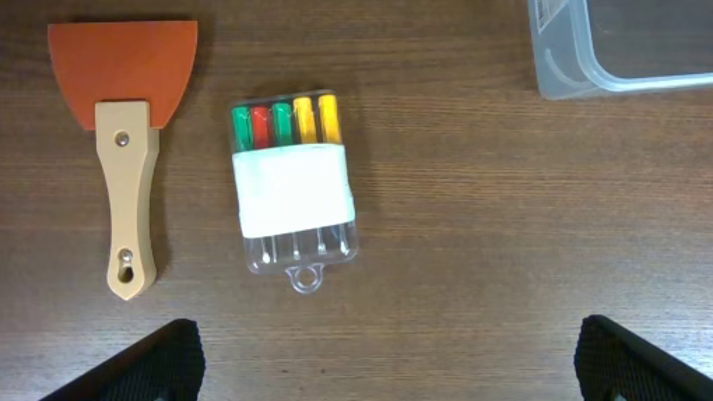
If the matt orange blade were removed, would the number of items to the right of the gripper, from the camera's view, go down? No.
To push the matt orange blade out of the shot without it ever being centred, should the camera turn right or left? Right.
Would lifting the wooden handle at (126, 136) straight up in the picture leave it on the left side of the image? Yes.
Where, right or left, would the wooden handle be in a left-right mirrored copy of the picture? Right.
